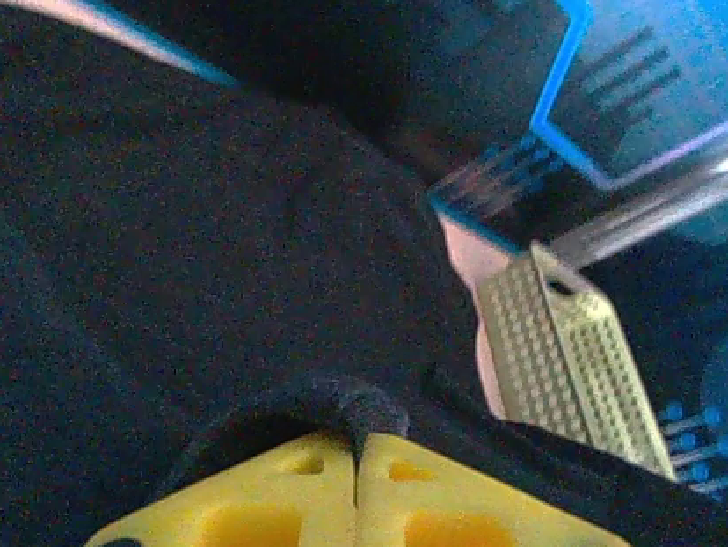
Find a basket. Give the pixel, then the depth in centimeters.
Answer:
[567,363], 67.9 centimeters

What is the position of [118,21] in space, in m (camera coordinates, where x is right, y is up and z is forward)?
(-0.194, 0.199, 0.522)

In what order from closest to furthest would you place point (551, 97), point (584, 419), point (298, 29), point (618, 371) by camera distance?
1. point (298, 29)
2. point (584, 419)
3. point (551, 97)
4. point (618, 371)

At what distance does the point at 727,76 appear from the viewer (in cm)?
74.3

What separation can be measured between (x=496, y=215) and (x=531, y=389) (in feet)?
0.945

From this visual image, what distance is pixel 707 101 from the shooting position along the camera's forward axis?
0.775 metres

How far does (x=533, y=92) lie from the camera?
707 millimetres

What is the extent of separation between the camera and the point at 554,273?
0.797 meters

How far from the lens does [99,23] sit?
1.621ft

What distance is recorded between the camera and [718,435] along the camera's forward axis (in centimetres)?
84.0

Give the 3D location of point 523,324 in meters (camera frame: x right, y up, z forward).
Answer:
(0.167, -0.052, 0.730)

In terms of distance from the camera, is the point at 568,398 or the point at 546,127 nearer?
the point at 568,398

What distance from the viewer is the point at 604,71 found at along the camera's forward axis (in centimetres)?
70.0

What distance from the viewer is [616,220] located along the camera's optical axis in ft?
3.139

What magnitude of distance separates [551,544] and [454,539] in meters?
0.012

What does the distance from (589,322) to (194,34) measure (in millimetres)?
607

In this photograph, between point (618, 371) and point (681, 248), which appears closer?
point (618, 371)

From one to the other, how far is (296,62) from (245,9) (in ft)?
0.254

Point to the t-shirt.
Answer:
[101,275]
